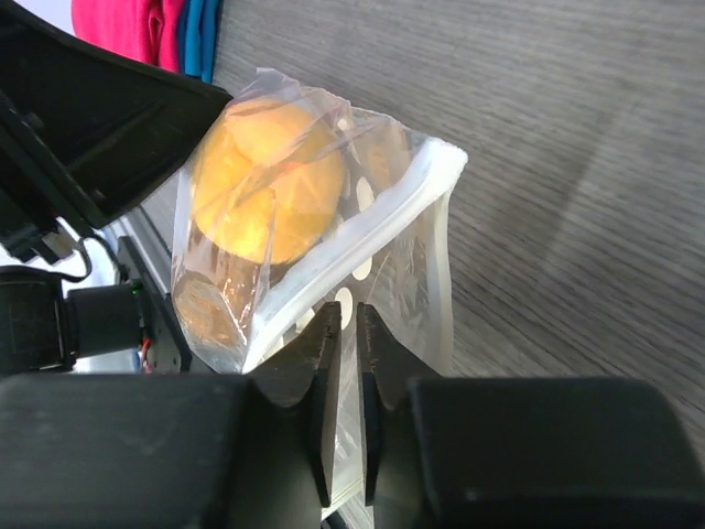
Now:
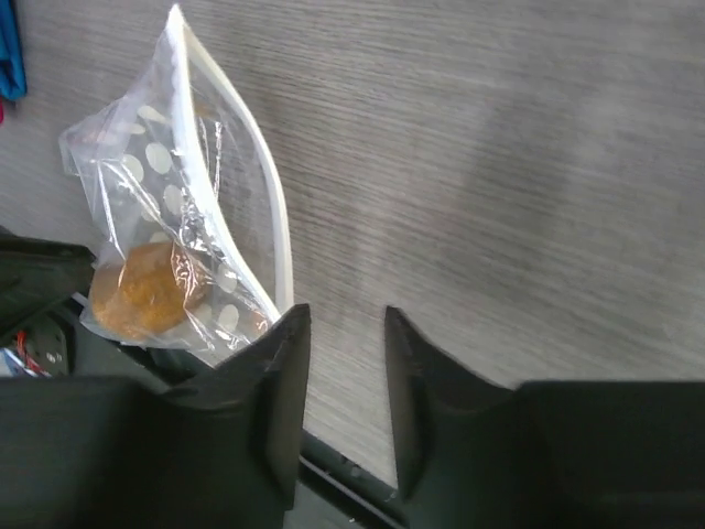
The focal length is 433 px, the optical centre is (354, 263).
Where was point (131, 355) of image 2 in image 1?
hidden
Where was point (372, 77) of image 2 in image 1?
out of view
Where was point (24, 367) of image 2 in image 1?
[143, 368]
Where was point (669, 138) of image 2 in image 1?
out of view
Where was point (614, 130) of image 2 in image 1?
out of view
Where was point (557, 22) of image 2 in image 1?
out of view
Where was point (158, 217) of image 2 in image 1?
hidden
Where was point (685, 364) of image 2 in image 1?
out of view
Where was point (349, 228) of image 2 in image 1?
hidden
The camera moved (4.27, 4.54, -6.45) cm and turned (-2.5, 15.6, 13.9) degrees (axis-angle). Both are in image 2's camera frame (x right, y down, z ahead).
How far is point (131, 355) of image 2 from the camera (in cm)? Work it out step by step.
In image 1: hidden, so can't triangulate
Depth ≈ 33.6 cm
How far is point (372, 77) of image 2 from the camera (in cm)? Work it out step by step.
In image 1: out of view, so can't triangulate
Depth ≈ 17.1 cm
